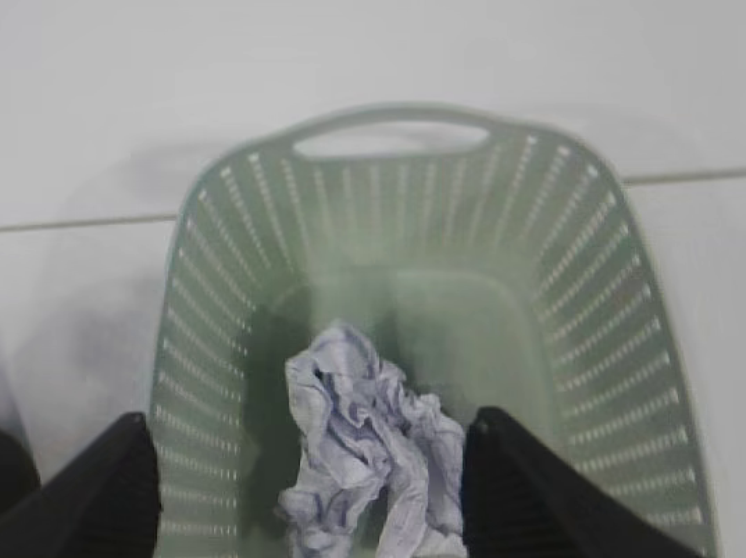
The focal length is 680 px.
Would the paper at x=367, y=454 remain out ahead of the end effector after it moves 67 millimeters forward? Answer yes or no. Yes.
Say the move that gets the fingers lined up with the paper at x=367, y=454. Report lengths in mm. Right 24 millimeters, down 84 millimeters.
